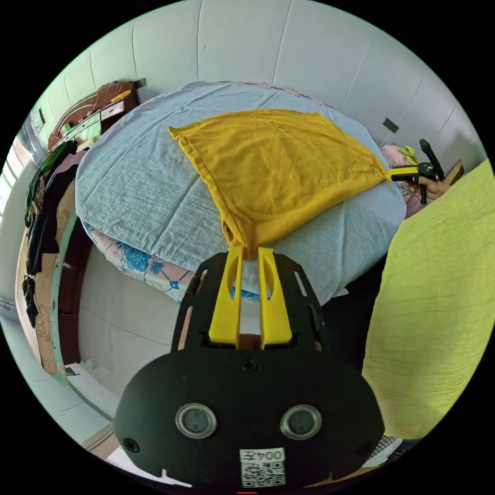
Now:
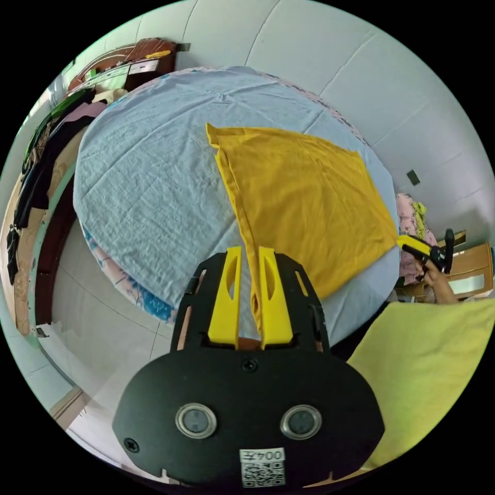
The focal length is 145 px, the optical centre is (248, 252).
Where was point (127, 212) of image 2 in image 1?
[115, 199]
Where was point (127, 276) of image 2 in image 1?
[113, 241]
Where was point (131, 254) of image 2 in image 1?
[117, 223]
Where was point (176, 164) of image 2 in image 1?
[150, 159]
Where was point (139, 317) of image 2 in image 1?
[164, 336]
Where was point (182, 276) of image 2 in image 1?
[157, 226]
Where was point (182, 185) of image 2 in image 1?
[155, 169]
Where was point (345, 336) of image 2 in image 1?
[364, 270]
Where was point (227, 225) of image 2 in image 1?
[192, 181]
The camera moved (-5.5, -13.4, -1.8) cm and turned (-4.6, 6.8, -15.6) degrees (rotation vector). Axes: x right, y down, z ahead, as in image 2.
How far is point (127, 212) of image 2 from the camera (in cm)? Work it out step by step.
In image 1: (115, 199)
Lens distortion: too large to triangulate
Depth by eye ≈ 19.1 cm
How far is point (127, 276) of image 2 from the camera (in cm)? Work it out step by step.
In image 1: (113, 241)
Lens distortion: too large to triangulate
Depth by eye ≈ 17.6 cm
